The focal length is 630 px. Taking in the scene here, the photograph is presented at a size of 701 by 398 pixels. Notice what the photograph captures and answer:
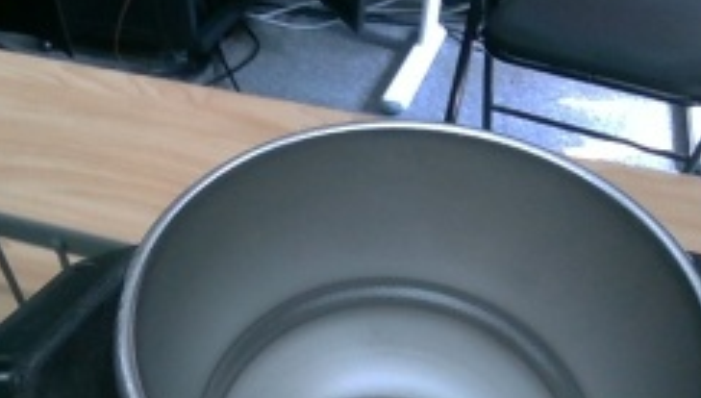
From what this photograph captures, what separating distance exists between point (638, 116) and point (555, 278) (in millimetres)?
1747

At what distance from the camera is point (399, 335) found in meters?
0.125

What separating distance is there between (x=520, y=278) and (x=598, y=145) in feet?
5.087

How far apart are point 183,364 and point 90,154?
0.345 meters

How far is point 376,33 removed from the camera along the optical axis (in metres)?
2.023

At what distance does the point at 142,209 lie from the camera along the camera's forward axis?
14.23 inches

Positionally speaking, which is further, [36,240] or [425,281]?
[36,240]

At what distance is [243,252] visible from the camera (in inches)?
4.01

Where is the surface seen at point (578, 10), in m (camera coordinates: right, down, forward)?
(0.365, -0.301, 1.040)

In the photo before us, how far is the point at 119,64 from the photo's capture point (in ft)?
5.553

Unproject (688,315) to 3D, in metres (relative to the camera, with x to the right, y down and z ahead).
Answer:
(0.044, 0.015, 0.081)

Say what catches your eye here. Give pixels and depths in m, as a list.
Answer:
- steel cup (422, 370): 0.126 m

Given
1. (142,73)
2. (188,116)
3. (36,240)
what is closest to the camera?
(36,240)

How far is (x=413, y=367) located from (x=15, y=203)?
31.4 cm

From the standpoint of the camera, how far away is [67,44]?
1.592 metres

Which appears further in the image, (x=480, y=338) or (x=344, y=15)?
(x=344, y=15)

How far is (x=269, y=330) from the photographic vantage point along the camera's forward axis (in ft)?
0.371

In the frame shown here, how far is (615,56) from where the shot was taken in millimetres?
934
